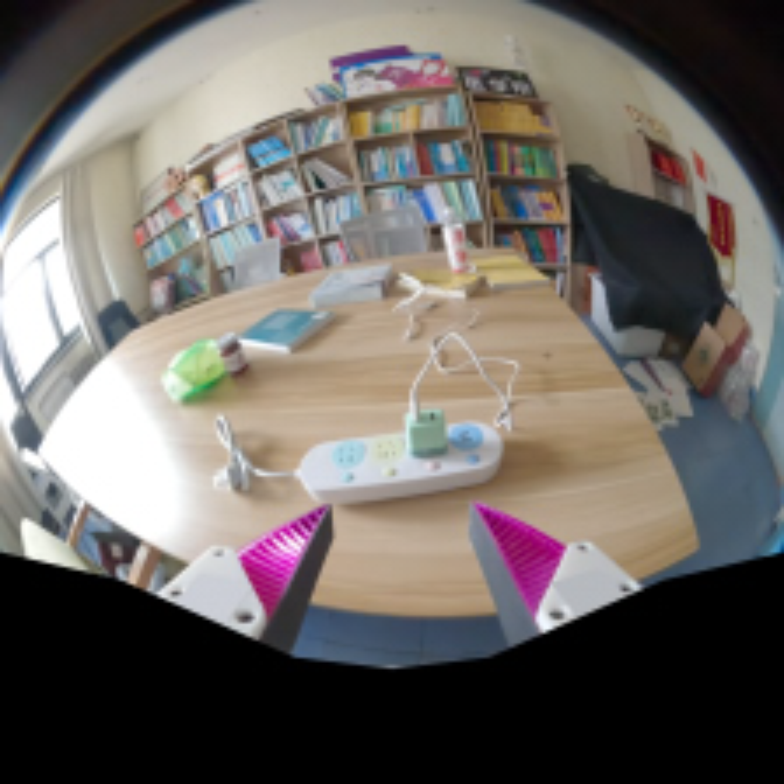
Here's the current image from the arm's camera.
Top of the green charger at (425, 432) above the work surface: 8.1cm
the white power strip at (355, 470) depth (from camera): 34.2cm
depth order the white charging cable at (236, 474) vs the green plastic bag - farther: the green plastic bag
